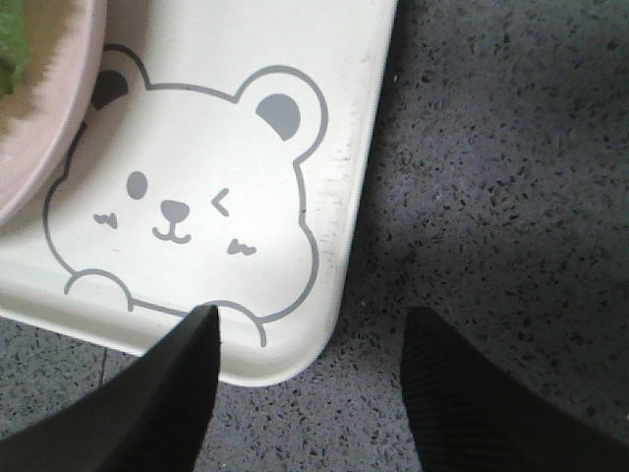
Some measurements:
how much the gripper must go left-right, up-down and front-back for touching the bear drawing?
Options: left 1.8 inches / up 0.4 inches / forward 2.7 inches | right 1.8 inches / up 0.4 inches / forward 2.7 inches
Answer: left 1.8 inches / up 0.4 inches / forward 2.7 inches
